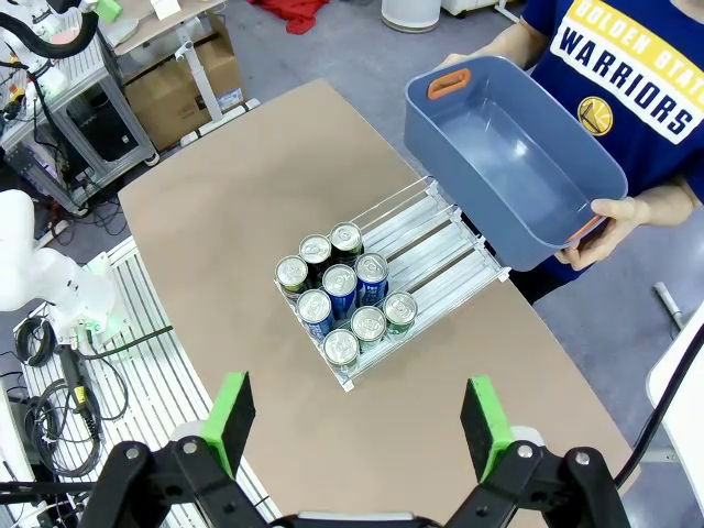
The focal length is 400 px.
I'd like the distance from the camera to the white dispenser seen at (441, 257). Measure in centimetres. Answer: Close to 75.1 centimetres.
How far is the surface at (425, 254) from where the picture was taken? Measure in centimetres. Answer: Depth: 75.5 centimetres.
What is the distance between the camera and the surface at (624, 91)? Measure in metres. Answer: It's about 0.423 metres away.
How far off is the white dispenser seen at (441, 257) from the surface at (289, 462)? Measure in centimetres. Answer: ~47.0 centimetres
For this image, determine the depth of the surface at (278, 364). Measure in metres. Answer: Around 0.691 metres.
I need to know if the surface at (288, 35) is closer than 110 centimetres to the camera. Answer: No.
